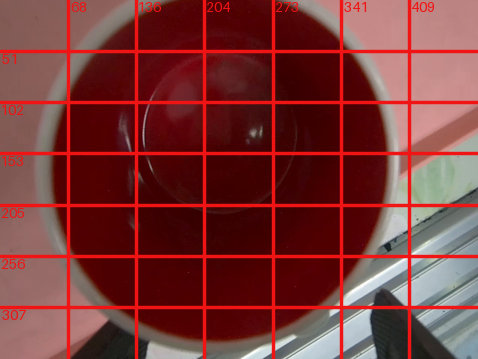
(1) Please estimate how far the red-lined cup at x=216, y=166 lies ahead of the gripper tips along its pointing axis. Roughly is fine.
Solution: 6 cm
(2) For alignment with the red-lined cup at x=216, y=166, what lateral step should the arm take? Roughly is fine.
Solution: Left 2 cm
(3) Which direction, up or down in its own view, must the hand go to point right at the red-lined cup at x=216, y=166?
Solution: Up
